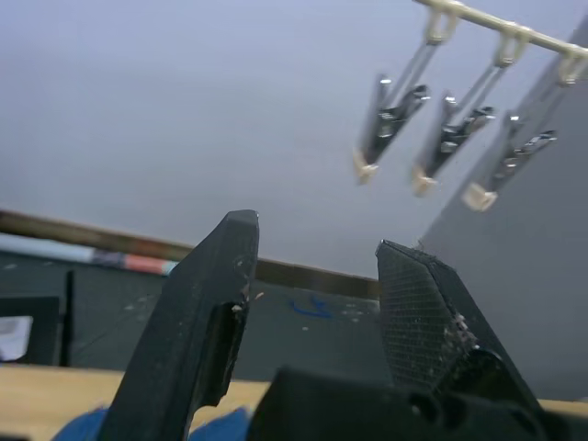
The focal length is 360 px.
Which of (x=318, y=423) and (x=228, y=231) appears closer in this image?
(x=318, y=423)

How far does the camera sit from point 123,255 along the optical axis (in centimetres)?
104.6

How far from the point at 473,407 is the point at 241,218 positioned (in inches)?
2.39

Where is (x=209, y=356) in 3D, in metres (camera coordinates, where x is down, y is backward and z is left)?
(0.024, -0.066, 0.015)

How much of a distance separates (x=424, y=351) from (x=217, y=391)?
0.041m

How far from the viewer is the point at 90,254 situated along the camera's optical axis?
1.022 metres

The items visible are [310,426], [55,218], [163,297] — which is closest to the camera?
[310,426]

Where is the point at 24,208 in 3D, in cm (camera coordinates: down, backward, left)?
(-3.3, -90.5, 66.7)

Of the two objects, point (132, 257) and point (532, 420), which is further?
point (132, 257)

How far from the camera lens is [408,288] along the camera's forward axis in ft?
0.273

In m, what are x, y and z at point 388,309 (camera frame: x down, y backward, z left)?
(0.022, -0.090, -0.024)

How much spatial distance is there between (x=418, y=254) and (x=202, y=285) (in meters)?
0.050

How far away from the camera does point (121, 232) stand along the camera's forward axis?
0.993 m

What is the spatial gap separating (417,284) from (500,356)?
2.1 cm

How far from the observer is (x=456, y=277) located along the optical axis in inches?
3.12

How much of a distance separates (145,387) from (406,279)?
2.29 inches

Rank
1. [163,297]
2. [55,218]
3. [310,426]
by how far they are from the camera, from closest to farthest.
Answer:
1. [310,426]
2. [163,297]
3. [55,218]

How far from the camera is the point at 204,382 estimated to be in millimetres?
63

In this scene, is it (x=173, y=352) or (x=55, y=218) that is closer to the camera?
(x=173, y=352)

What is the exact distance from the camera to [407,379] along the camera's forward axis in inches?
2.93

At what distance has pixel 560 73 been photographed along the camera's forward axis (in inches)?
8.87

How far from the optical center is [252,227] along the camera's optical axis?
0.278 feet
